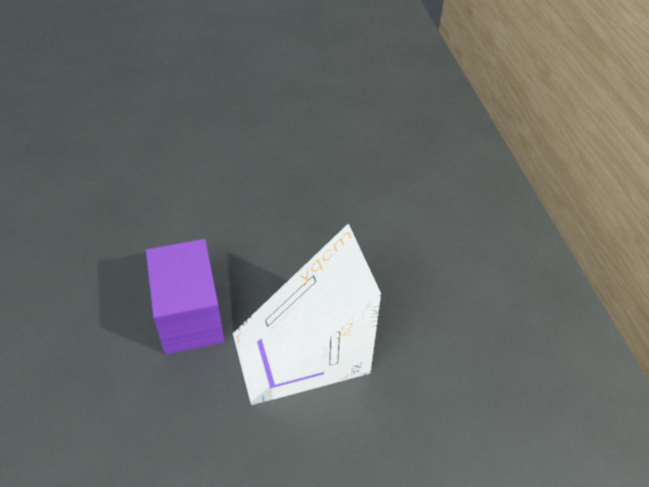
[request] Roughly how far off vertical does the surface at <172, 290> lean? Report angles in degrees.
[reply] about 90 degrees
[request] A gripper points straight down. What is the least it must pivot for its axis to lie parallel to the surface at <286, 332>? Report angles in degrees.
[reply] about 43 degrees
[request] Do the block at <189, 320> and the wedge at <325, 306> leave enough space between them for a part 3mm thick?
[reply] yes
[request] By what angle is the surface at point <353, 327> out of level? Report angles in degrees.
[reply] about 90 degrees
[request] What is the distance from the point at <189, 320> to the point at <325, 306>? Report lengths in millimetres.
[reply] about 80mm
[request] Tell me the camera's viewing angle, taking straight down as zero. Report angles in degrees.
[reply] about 42 degrees
